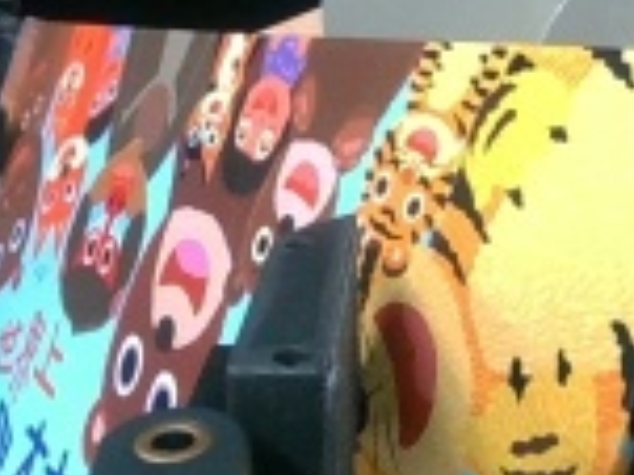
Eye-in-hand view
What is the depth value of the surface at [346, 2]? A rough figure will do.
14 inches
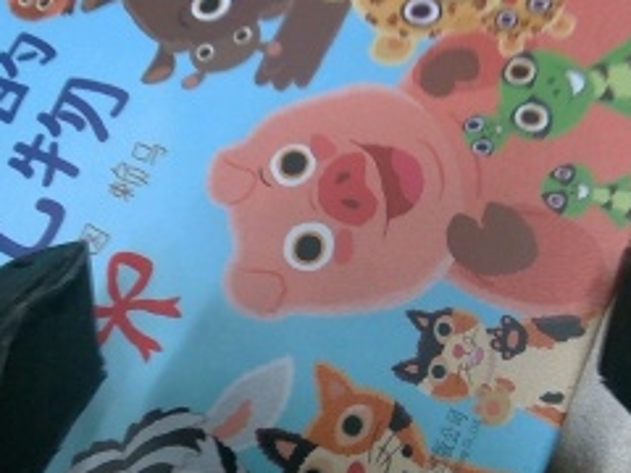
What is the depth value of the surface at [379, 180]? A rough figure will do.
5 inches
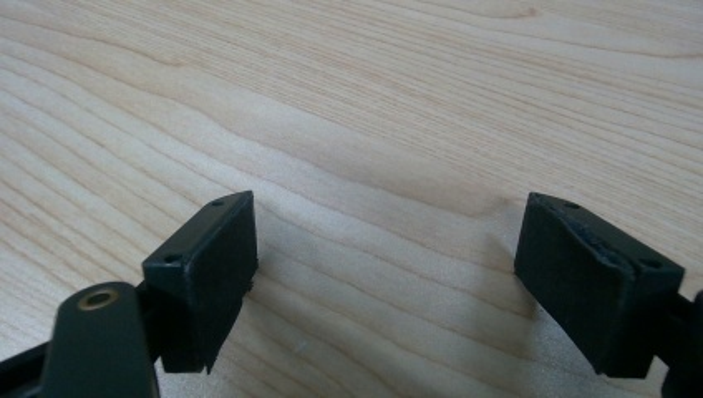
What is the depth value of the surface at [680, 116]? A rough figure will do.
5 inches
